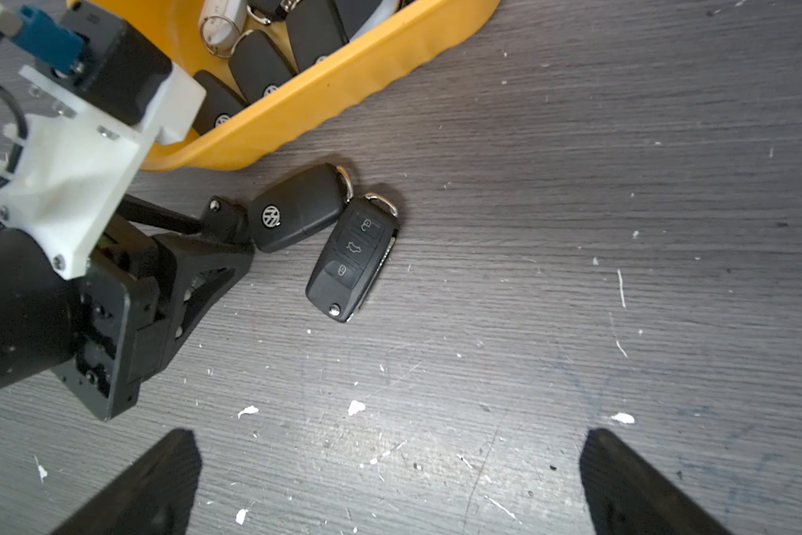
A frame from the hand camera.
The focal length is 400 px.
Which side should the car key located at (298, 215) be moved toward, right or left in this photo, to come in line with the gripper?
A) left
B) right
B

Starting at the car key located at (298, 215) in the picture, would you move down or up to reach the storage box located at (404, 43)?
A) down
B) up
B

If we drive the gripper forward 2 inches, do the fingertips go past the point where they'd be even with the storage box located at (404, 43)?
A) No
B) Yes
A

